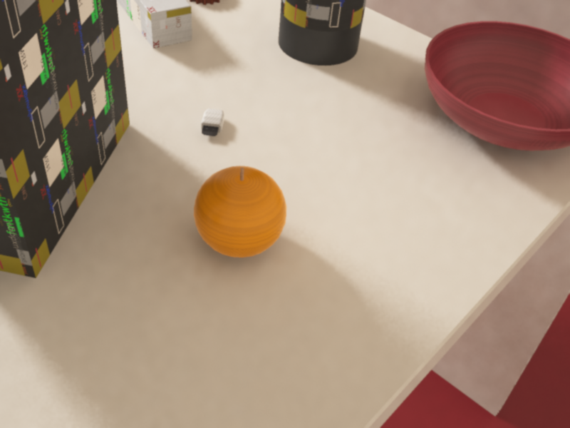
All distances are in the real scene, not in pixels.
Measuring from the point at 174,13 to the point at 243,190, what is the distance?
30.2 cm

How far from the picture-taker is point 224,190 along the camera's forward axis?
0.47m

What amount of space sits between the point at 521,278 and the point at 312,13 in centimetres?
58.7

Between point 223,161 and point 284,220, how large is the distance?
0.12 metres

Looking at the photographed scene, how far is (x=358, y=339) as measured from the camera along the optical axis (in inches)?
18.37

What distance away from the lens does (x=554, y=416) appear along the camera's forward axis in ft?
4.14

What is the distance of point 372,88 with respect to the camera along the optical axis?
0.69 meters

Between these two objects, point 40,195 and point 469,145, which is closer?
point 40,195

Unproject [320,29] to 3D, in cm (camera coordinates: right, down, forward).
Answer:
(3.6, -18.6, 68.0)

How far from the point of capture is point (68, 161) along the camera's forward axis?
1.633 ft

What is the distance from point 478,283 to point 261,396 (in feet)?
0.63

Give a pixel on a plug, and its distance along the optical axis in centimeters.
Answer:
(212, 122), 61.0 centimeters

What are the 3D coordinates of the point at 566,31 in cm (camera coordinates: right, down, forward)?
(33.7, -21.8, 80.6)

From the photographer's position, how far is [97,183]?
55.7 centimetres

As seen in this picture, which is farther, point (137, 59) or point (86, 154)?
point (137, 59)

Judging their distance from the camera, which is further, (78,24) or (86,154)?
(86,154)

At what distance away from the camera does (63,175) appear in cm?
49.5

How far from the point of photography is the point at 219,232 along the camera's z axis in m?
0.47
